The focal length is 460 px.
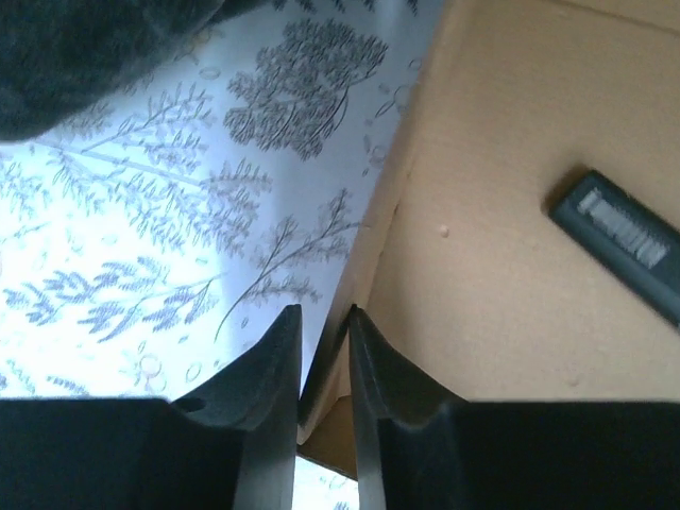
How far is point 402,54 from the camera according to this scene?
191 millimetres

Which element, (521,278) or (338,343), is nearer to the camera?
(338,343)

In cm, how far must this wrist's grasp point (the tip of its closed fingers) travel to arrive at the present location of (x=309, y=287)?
4.8

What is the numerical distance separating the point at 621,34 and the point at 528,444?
0.196 meters

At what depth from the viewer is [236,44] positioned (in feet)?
0.663

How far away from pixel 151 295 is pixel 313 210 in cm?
8.4

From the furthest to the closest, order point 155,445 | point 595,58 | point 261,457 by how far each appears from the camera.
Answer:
point 595,58
point 261,457
point 155,445

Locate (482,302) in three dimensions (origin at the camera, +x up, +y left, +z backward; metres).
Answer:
(-0.019, -0.057, -0.183)

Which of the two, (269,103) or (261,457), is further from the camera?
(269,103)

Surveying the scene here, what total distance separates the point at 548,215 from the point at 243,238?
0.125 m

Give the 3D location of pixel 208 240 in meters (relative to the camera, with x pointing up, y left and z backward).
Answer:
(0.006, 0.058, -0.203)

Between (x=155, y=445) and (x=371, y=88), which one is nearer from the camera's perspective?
(x=155, y=445)

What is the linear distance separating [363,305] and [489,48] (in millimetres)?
113

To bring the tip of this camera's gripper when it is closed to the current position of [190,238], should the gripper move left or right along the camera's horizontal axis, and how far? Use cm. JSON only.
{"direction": "left", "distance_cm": 6.3}

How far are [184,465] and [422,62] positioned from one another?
0.184 metres

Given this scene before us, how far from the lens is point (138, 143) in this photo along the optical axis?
209mm

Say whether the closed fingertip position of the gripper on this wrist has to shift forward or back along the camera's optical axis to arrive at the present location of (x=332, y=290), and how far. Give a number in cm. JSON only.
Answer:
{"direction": "forward", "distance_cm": 4.5}

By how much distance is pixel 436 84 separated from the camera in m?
0.180

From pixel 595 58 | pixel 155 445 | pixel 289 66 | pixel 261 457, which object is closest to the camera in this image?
pixel 155 445

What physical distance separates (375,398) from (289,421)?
34 mm

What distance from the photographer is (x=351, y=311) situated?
0.144 meters

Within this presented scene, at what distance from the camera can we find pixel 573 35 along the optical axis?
17.6 centimetres

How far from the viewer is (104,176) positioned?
0.211 meters

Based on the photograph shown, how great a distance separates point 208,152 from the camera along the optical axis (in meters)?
0.203

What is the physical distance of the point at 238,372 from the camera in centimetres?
9.3

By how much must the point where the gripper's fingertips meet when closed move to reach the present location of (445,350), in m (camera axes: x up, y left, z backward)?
(-0.018, -0.047, -0.037)

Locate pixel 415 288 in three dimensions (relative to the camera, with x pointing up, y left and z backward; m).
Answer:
(-0.014, -0.031, -0.188)
